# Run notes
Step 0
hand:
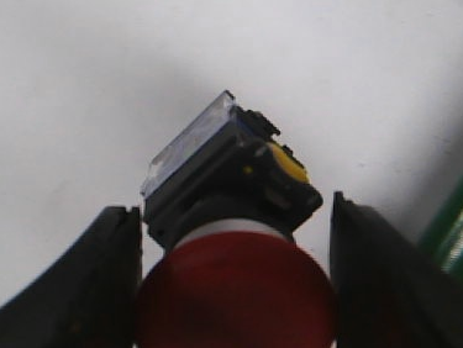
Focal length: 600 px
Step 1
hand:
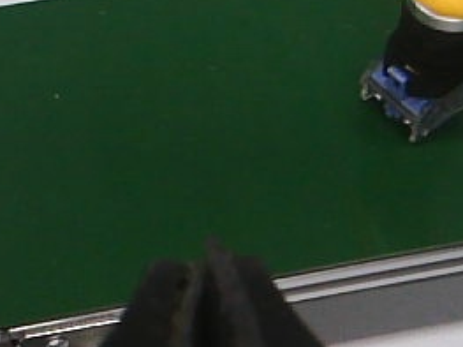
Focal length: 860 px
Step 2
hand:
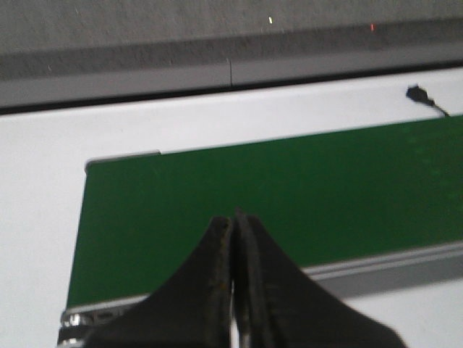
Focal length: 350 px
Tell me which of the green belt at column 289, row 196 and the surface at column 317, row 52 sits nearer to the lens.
The green belt at column 289, row 196.

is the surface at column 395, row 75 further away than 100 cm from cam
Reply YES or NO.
NO.

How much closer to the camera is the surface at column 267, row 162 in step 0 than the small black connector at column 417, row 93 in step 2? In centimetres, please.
39.5 cm.

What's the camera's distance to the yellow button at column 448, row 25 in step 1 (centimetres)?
Around 28.0 cm.

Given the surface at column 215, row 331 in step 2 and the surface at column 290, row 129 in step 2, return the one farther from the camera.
The surface at column 290, row 129 in step 2.

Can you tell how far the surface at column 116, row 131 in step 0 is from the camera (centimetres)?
Around 29.6 cm.

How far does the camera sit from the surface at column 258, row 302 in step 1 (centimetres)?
Around 10.5 cm.

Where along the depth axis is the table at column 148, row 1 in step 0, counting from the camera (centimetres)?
Around 28.5 cm.

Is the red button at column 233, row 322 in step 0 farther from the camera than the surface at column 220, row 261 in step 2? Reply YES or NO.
YES.

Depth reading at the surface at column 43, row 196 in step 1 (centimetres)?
Around 31.8 cm.

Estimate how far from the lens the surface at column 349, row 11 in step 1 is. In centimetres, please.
Around 37.0 cm.

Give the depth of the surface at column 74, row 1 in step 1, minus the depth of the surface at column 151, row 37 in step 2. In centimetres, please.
-12.2 cm.

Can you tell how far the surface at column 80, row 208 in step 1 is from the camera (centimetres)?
Around 31.6 cm.

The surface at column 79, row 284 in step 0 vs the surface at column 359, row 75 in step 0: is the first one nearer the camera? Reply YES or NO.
YES.

